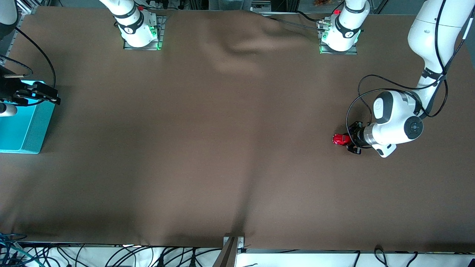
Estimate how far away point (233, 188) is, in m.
1.03
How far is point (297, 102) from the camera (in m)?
1.16
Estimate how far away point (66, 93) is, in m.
1.18
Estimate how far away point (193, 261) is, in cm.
91.5
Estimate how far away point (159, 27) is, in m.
1.29
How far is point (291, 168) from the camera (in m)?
1.05
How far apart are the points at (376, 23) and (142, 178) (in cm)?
142.5
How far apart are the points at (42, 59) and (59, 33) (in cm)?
17.2
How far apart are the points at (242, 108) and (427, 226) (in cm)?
91.3
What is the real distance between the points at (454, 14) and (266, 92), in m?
0.70
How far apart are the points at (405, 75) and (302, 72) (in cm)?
51.2
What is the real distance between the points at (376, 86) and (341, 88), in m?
0.17
